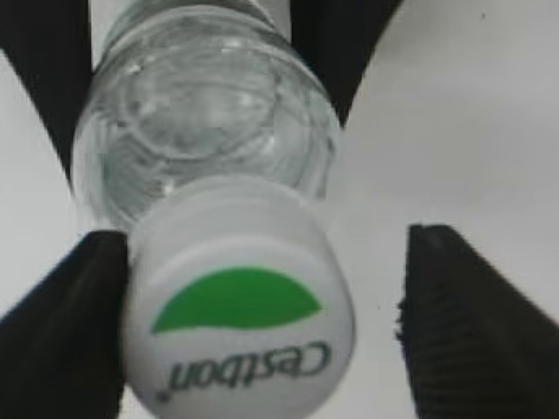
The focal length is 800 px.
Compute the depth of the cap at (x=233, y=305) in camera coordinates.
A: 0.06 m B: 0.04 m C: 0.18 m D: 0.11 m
D: 0.11 m
